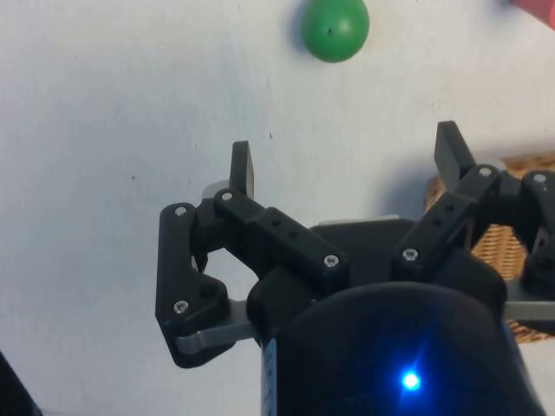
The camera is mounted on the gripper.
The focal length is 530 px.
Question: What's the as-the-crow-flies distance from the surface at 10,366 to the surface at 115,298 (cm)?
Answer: 14.7 cm

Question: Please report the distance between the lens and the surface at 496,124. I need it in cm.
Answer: 42.0 cm

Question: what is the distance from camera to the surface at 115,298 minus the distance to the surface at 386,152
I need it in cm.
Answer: 7.0 cm

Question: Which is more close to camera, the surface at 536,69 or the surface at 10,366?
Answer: the surface at 536,69

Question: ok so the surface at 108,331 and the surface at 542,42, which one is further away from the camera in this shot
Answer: the surface at 108,331

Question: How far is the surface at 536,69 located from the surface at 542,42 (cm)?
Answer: 2.1 cm

